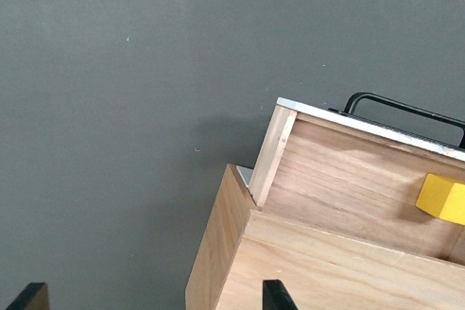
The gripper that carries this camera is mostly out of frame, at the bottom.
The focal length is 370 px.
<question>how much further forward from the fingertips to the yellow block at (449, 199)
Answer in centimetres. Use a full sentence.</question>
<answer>The fingertips would come level with the yellow block at (449, 199) after a forward move of 28.4 centimetres.</answer>
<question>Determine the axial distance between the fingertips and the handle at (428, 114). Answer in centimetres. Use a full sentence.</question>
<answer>The forward distance from the fingertips along the approach axis to the handle at (428, 114) is 29.6 centimetres.</answer>
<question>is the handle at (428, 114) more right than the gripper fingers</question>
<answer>yes</answer>
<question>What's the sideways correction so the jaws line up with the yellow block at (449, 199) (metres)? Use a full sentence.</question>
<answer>To be in line with the yellow block at (449, 199), the fingertips should slide 0.341 metres right.</answer>
